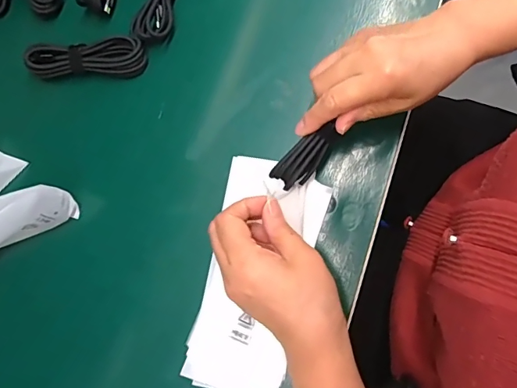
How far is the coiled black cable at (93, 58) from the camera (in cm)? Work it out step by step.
Edge pixels: (24, 60), (147, 57)
Physical span ~ 11.5 cm
Span in the image = sqrt((147 - 24)**2 + (60 - 57)**2) = 123 px
Focal length ~ 440 px
Distance from the camera = focal length * physical span / span in the image = 440 * 11.5 / 123 = 41.1 cm
